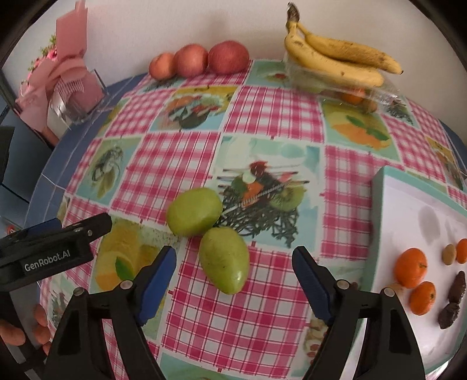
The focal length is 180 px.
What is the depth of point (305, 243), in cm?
14.8
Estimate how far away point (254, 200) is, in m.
0.17
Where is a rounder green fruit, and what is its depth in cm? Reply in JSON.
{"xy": [194, 212], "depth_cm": 14.0}
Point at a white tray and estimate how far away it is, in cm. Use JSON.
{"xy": [379, 181], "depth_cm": 13.0}
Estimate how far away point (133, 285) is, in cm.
6.8
